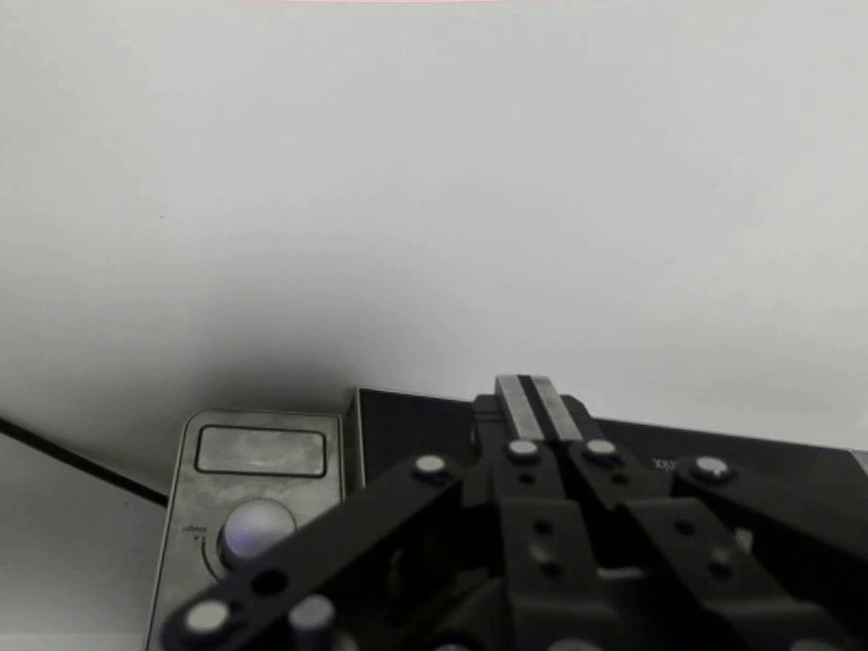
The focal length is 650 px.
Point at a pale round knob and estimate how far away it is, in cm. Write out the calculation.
Location: (260, 523)
Edge pixels: (220, 548), (284, 506)
Span in the image = √((284 - 220)² + (548 - 506)²) = 77 px
Actual span ≈ 3.0 cm
Depth = focal length · actual span / span in the image = 650 · 3.0 / 77 = 25.3 cm
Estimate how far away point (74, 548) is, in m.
0.428
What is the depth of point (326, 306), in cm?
30.4
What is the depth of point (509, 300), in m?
0.313
